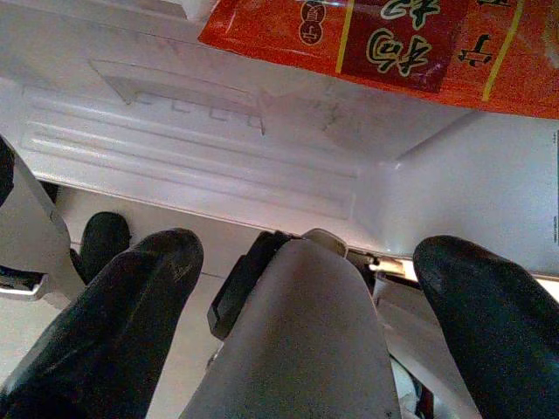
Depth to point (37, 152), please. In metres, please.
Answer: 0.450m.
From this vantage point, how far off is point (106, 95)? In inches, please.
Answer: 16.5in.
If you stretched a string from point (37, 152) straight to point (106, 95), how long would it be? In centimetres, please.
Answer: 12.5cm.
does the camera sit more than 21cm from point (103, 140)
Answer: Yes.
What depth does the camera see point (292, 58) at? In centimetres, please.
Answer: 15.5cm.
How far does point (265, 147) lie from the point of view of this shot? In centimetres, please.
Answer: 44.3cm.
